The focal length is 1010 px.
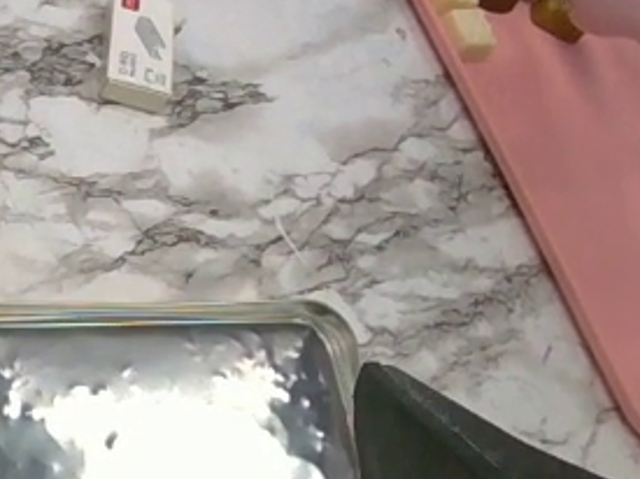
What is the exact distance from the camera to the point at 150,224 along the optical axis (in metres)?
0.434

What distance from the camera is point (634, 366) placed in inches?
21.21

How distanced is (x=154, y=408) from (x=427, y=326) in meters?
0.148

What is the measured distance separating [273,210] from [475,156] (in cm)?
13.4

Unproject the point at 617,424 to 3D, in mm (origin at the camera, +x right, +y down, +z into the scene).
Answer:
(138, 89, 521)

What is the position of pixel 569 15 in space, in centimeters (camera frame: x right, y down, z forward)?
(13.8, -12.9, 62.6)

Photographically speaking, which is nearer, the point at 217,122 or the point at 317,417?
the point at 317,417

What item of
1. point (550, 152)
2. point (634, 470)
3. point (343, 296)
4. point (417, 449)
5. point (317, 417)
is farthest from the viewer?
point (550, 152)

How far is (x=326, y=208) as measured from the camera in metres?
0.489

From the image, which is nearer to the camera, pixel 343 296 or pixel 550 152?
pixel 343 296

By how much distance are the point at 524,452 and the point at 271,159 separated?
0.379 m

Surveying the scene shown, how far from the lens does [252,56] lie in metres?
0.507

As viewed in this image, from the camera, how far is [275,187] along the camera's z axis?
0.478 metres

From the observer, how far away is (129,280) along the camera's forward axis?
41.7cm

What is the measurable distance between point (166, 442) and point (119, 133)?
0.142 metres

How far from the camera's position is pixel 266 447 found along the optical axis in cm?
41.3

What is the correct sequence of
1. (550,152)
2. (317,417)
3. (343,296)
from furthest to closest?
1. (550,152)
2. (343,296)
3. (317,417)

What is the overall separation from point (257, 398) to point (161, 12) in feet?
0.607

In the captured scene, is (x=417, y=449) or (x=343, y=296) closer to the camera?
(x=417, y=449)

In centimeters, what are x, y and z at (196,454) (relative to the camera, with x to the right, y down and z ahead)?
(-4.9, 8.5, 39.5)

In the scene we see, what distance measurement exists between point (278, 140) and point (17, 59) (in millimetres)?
130

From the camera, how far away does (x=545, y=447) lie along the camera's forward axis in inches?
19.37

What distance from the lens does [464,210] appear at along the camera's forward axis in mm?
534
